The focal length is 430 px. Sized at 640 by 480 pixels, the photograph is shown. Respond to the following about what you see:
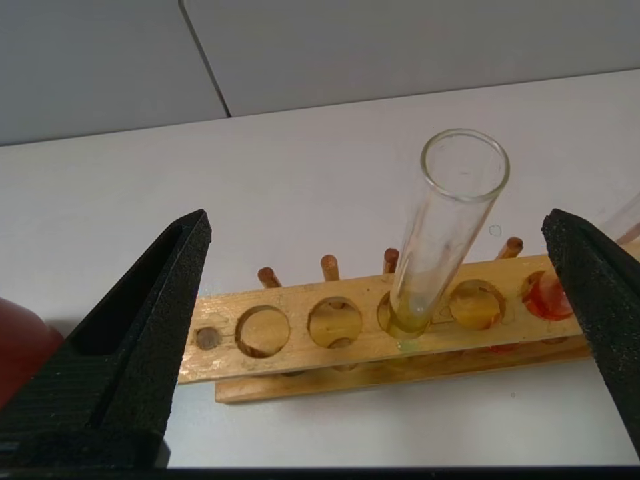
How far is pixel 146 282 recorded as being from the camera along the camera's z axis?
9.5cm

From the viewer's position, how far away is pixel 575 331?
0.17 m

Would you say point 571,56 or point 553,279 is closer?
point 553,279

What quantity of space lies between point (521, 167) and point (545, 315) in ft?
0.55

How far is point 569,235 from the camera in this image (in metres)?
0.11

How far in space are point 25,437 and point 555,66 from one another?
0.39 metres

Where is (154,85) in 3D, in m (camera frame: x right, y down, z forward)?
(-0.121, -0.113, 0.319)

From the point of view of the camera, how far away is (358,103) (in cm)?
34.8

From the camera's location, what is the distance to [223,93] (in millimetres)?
329

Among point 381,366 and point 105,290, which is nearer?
point 381,366

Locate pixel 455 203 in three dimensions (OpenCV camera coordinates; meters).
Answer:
(0.030, -0.008, 0.093)

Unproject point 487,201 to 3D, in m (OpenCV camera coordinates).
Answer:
(0.036, -0.008, 0.091)

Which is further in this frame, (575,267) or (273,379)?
(273,379)

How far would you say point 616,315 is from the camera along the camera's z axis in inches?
3.42

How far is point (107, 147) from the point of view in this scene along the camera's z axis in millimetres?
357

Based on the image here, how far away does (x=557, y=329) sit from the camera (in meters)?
0.17

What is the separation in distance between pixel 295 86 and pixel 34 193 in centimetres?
21.9

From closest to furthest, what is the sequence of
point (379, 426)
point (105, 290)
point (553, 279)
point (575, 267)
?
1. point (575, 267)
2. point (553, 279)
3. point (379, 426)
4. point (105, 290)

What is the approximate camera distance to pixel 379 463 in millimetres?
232

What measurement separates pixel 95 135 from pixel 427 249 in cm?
34.1

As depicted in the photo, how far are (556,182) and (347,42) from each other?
0.18m

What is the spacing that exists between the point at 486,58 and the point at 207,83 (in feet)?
0.69

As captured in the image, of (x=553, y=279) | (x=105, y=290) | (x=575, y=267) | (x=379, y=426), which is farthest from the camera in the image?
(x=105, y=290)
